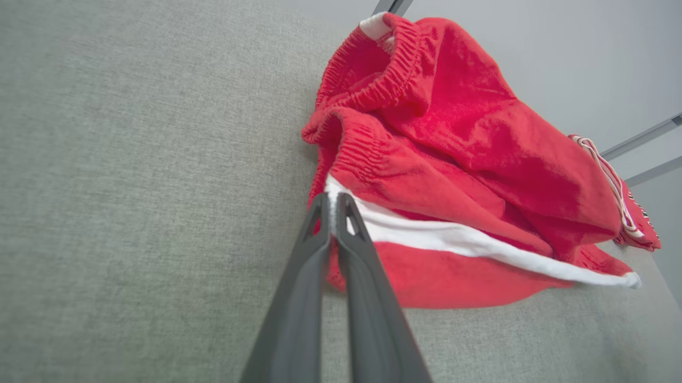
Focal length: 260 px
What's the depth to the spot at <108, 110> in centimeters? Roughly is fine. Tell me briefly.
Close to 14 cm.

What's the distance to the spot at <250, 287> from the camera position in centimeters? Roughly is fine. Tell me briefly.
About 12 cm.

How far off is the spot at <192, 149> from whoever took this picture in centimeters? Roughly is fine. Tell me briefly.
It's 14 cm away.

Can you tell how far the spot at <272, 128> is from the camera in centimeters? Roughly is fine. Tell me briefly.
Close to 17 cm.

How far is the spot at <468, 327> from me, looking through this camera in centimeters? Roughly is fine. Tell me briefly.
Maybe 17 cm.

Could you estimate how far the spot at <562, 366> is from the camera in centimeters? Roughly is fine. Tell me briefly.
About 19 cm.

Distance of the spot at <534, 122> from the lens in centimeters? Roughly is fine. Tell me briefly.
Its depth is about 18 cm.

dist the spot at <250, 287> to the spot at <108, 110> in centimeters? Roughly is fine. Tell me briefly.
It comes to 12 cm.

